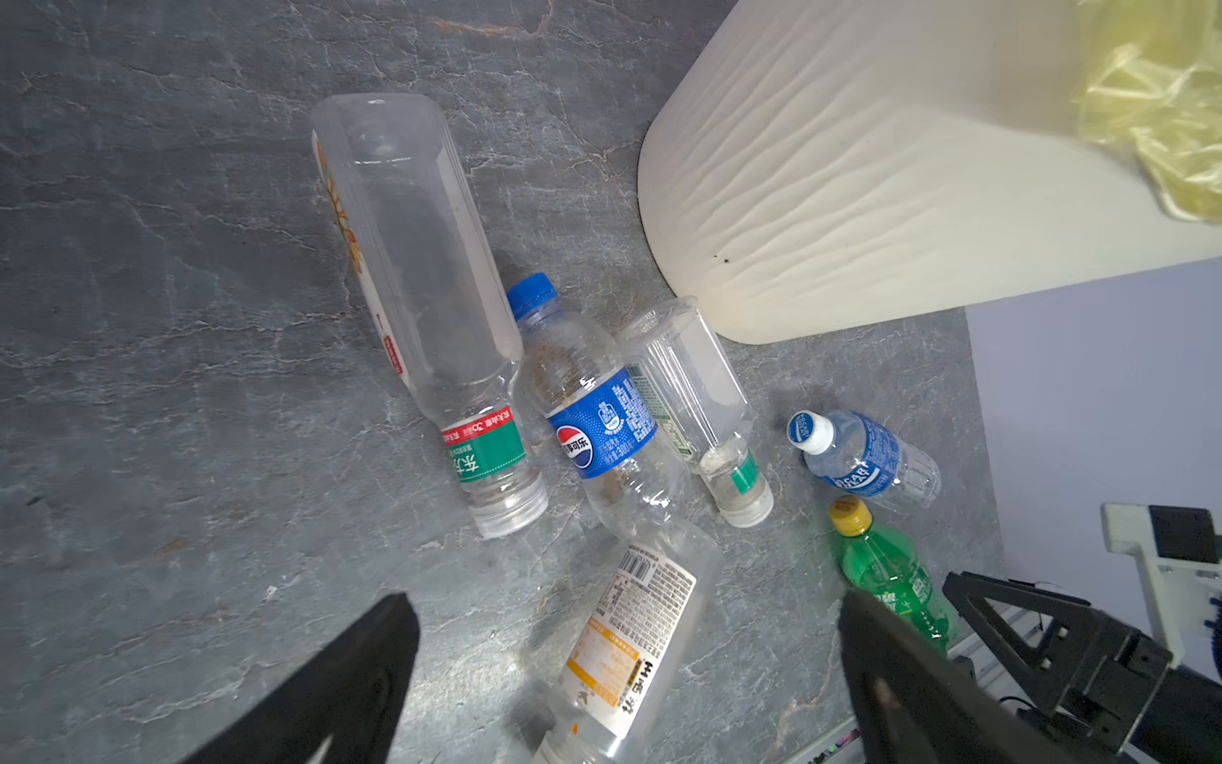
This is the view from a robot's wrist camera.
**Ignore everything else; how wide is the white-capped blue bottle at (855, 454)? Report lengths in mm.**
59 millimetres.

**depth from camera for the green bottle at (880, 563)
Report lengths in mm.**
365 millimetres.

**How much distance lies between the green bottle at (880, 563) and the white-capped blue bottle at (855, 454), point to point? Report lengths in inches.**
3.8 inches.

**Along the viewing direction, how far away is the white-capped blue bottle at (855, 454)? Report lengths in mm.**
350 millimetres.

